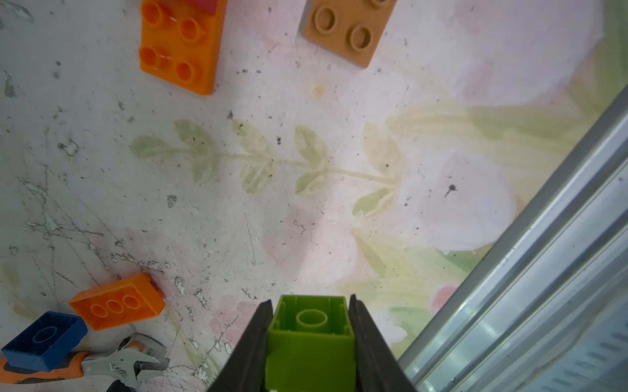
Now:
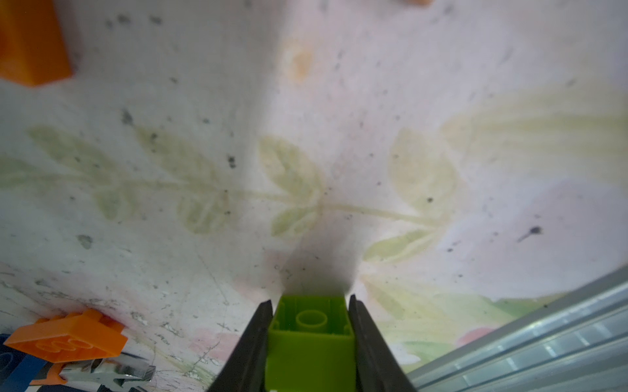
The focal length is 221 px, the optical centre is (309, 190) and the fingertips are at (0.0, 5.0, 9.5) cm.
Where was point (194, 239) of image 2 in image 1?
[245, 198]
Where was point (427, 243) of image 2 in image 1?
[391, 199]
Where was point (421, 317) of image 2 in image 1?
[399, 275]
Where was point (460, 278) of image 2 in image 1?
[417, 231]
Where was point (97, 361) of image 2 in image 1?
[125, 341]
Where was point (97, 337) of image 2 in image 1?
[148, 294]
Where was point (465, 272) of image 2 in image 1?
[420, 225]
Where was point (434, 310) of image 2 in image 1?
[406, 265]
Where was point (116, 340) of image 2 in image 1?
[158, 303]
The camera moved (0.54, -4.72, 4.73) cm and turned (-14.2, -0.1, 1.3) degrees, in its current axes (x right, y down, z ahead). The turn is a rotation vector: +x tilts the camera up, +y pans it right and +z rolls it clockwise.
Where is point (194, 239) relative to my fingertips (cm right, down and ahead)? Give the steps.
Same point in image 1: (245, 198)
Lens distortion: small
Corrected for the turn = (245, 198) rotated by (14.2, 0.1, -1.3) degrees = (244, 144)
Parallax in y = 144 − 239 = -95 px
Pixels from centre = 144 − 190 = -46 px
Depth = (focal length × move down − pixels from centre × move ahead) ÷ parallax = (221 × (-4.72) − (-46) × 4.73) ÷ (-95) = (-1043.12 − (-217.58)) ÷ (-95) = -825.54 ÷ (-95) = 8.7 cm
Right of the camera = (x − centre x) × depth ÷ focal length = (194 − 309) × 8.7 ÷ 221 = -4.5 cm
Down from the camera = (y − centre y) × depth ÷ focal length = (239 − 190) × 8.7 ÷ 221 = 1.9 cm
From the fingertips = (right, down, depth) − fingertips = (-4.5, 1.9, 8.7) − (0.0, 5.0, 9.5) = (-4.5, -3.1, -0.8) cm
Between the fingers? no
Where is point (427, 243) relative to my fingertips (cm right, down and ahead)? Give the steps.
Same point in image 1: (391, 199)
Lens distortion: small
Corrected for the turn = (391, 199) rotated by (14.2, 0.1, -1.3) degrees = (393, 142)
Parallax in y = 142 − 243 = -101 px
Pixels from centre = 142 − 190 = -48 px
Depth = (focal length × move down − pixels from centre × move ahead) ÷ parallax = (221 × (-4.72) − (-48) × 4.73) ÷ (-101) = (-1043.12 − (-227.04)) ÷ (-101) = -816.08 ÷ (-101) = 8.1 cm
Right of the camera = (x − centre x) × depth ÷ focal length = (427 − 309) × 8.1 ÷ 221 = 4.3 cm
Down from the camera = (y − centre y) × depth ÷ focal length = (243 − 190) × 8.1 ÷ 221 = 1.9 cm
From the fingertips = (right, down, depth) − fingertips = (4.3, 1.9, 8.1) − (0.0, 5.0, 9.5) = (4.3, -3.1, -1.4) cm
Between the fingers? no
